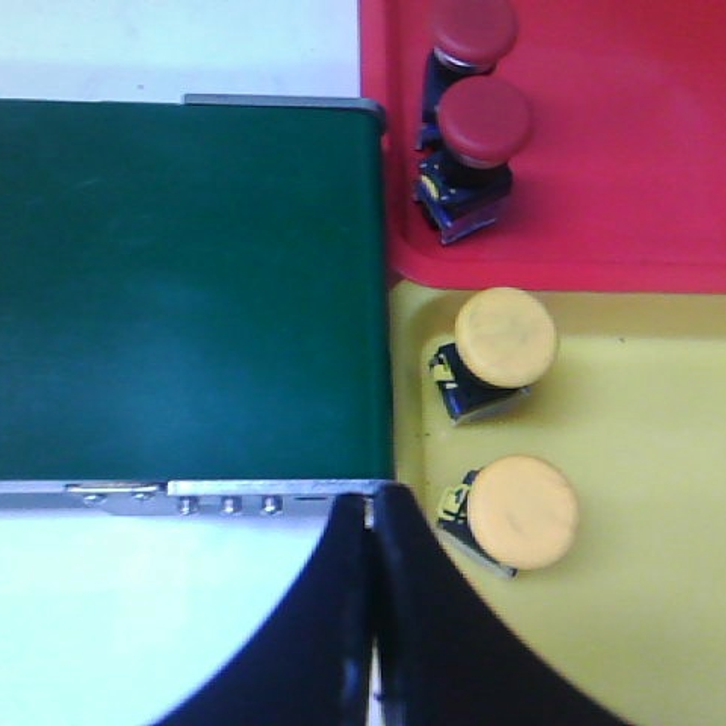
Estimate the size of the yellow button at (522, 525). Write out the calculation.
Physical size ≈ 3.7 cm
Edge pixels: (522, 456), (522, 567)
Size in pixels = 567 - 456 = 111 px
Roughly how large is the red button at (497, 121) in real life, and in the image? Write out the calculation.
Physical size ≈ 3.6 cm
Edge pixels: (439, 121), (530, 121)
Size in pixels = 530 - 439 = 91 px
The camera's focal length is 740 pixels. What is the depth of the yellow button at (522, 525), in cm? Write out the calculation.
Distance = focal length × physical size / size in pixels = 740 × 3.7 / 111 = 24.7 cm
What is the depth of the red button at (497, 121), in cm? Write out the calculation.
Distance = focal length × physical size / size in pixels = 740 × 3.6 / 91 = 29.3 cm
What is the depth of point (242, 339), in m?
0.27
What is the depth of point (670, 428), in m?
0.34
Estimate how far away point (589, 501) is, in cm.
32.7
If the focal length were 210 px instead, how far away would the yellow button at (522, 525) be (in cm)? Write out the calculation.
Distance = focal length × physical size / size in pixels = 210 × 3.7 / 111 = 7.0 cm
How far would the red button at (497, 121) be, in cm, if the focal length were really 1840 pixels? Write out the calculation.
Distance = focal length × physical size / size in pixels = 1840 × 3.6 / 91 = 72.8 cm
